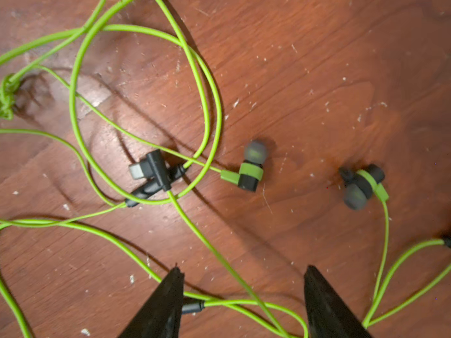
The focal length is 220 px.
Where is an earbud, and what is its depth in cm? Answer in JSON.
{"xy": [362, 183], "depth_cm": 10.8}
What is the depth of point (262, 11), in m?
0.097
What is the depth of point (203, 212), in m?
0.123
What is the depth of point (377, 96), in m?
0.108
